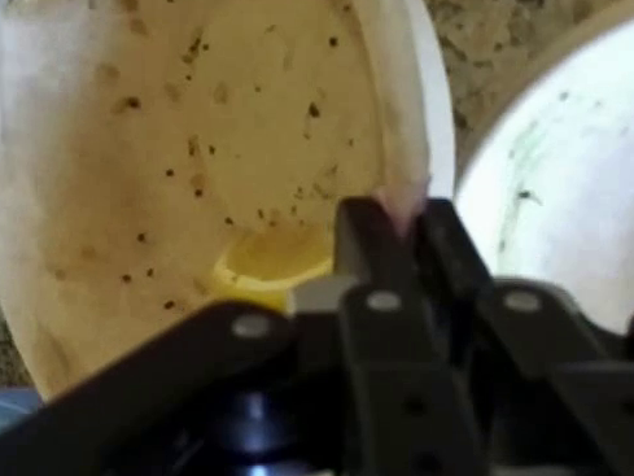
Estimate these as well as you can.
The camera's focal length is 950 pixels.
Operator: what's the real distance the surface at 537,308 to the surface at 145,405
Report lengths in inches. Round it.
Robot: 2 in
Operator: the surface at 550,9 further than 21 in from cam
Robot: No
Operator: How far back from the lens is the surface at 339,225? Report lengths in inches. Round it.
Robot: 6 in
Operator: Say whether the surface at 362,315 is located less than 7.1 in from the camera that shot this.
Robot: Yes
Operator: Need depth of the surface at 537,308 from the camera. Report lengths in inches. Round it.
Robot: 5 in
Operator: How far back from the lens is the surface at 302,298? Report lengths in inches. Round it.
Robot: 6 in
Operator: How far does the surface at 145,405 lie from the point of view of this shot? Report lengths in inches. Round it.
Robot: 4 in
